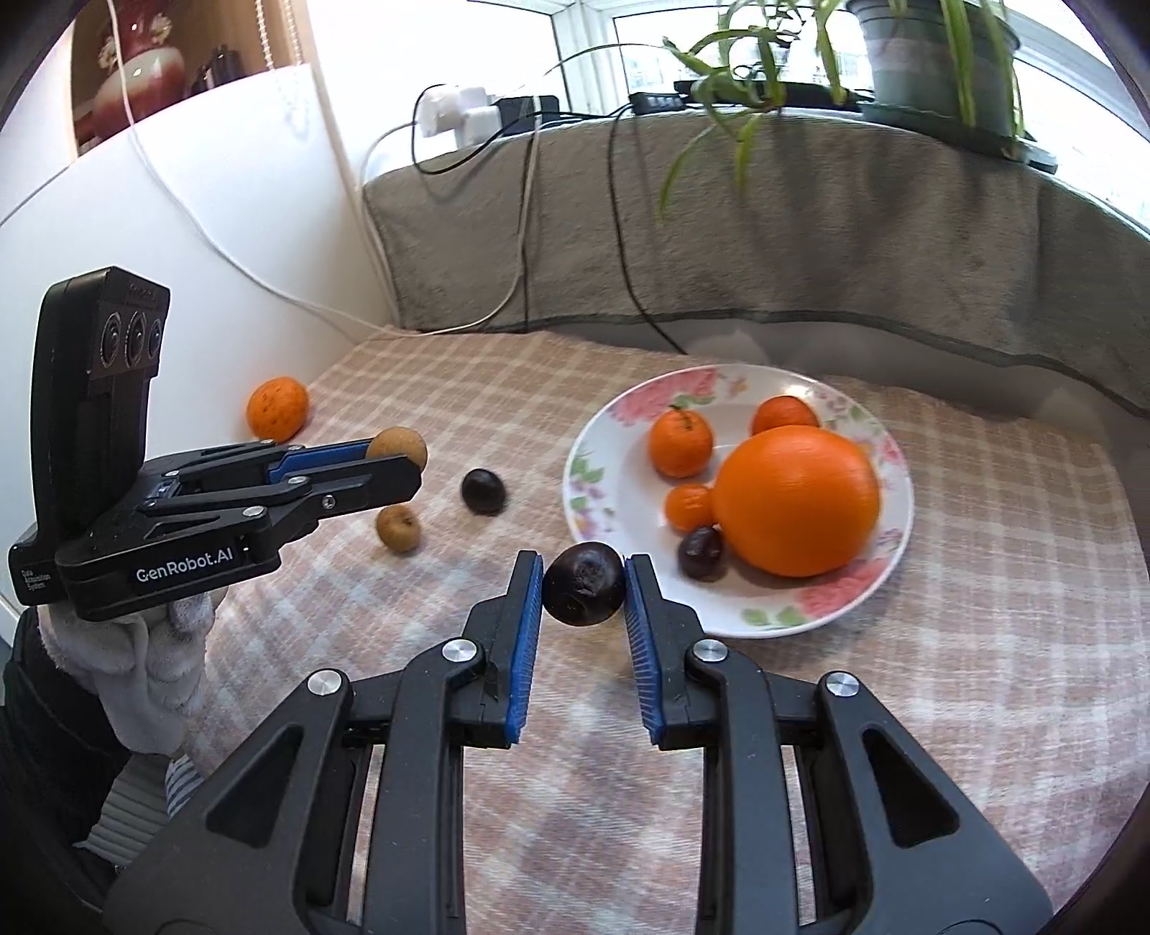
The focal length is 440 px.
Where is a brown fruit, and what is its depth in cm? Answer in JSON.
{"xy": [397, 529], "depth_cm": 23.6}
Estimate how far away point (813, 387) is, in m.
0.241
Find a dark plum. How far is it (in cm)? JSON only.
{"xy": [583, 594], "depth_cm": 11.0}
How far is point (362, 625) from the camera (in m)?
0.209
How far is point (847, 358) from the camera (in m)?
0.305
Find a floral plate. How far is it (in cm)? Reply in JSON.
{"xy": [813, 612], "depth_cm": 14.6}
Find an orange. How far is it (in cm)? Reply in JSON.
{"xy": [277, 408], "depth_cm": 35.6}
